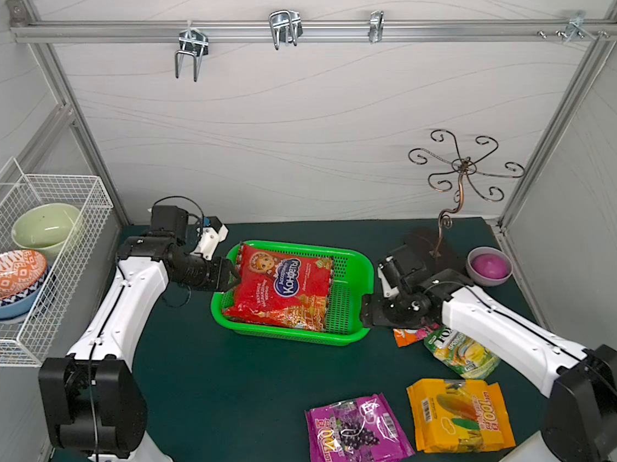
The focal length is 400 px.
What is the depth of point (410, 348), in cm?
96.8
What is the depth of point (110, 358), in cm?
46.0
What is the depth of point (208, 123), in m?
1.02
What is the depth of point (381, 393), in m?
0.83
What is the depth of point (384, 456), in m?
0.76
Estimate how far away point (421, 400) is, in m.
0.83
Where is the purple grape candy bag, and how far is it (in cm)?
(358, 436), 78.5 cm
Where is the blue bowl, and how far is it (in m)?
(17, 305), 0.579 m
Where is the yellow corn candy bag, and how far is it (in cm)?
(450, 415), 81.0 cm
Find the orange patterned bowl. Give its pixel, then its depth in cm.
(1, 275), 64.8 cm
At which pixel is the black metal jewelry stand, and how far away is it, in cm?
(463, 168), 91.2 cm
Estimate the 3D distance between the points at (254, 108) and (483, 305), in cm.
71.0
